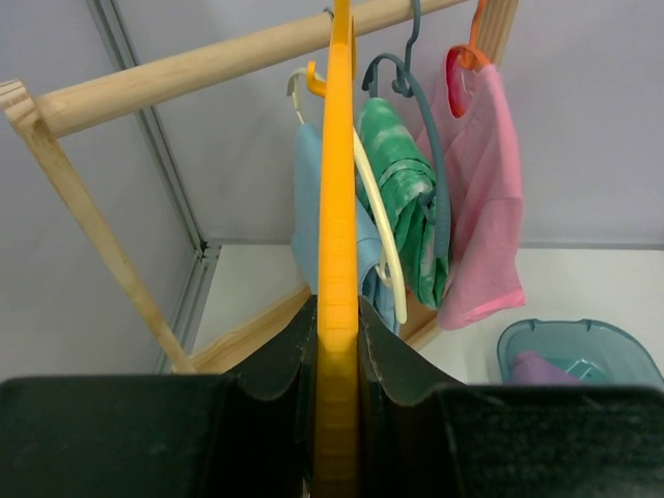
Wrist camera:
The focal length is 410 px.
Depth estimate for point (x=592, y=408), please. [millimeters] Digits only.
32
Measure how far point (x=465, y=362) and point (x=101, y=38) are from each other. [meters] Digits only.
0.802
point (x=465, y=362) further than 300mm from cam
Yes.
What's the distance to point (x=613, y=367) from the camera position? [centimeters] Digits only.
70.1
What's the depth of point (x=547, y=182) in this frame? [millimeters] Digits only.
840
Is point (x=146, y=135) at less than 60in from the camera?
Yes.
